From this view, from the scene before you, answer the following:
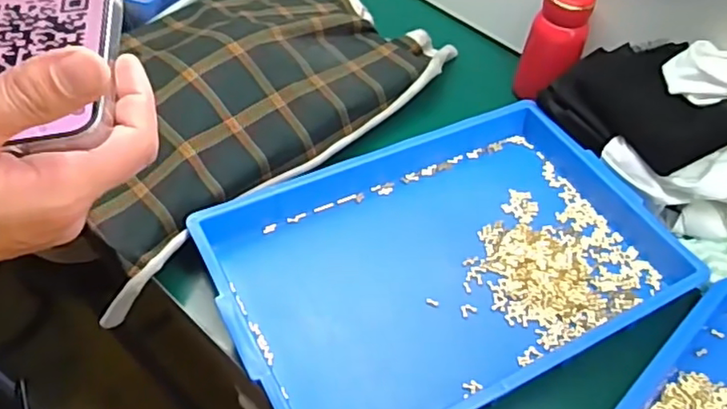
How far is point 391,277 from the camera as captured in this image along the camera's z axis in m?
0.588

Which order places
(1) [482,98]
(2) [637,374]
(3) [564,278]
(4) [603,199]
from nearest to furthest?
(2) [637,374] < (3) [564,278] < (4) [603,199] < (1) [482,98]

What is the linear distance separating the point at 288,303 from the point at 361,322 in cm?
7.4

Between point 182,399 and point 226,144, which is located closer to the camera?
point 226,144

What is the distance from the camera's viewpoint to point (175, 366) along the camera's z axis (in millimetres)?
1324

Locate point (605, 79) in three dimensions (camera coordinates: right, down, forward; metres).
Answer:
(0.261, -0.133, 0.635)

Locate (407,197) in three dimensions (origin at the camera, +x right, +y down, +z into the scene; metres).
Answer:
(0.050, -0.007, 0.649)

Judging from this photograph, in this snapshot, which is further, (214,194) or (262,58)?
(262,58)

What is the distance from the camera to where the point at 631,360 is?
514 millimetres

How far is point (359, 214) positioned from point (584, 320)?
0.254 m

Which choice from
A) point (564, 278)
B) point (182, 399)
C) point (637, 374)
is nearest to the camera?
point (637, 374)

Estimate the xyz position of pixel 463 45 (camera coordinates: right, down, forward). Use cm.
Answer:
(15.0, -23.4, 89.2)

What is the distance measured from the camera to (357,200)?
64.9 centimetres

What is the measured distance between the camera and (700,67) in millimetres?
604

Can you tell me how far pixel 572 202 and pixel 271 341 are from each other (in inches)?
14.56

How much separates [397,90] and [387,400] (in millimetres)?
389

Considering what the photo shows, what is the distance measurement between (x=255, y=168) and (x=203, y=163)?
5.3 cm

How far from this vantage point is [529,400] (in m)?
0.508

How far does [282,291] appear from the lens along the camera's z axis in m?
0.576

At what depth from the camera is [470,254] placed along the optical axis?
596 mm

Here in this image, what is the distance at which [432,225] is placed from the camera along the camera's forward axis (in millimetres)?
622

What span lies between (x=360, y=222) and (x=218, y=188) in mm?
150

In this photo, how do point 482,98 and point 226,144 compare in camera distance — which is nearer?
point 226,144
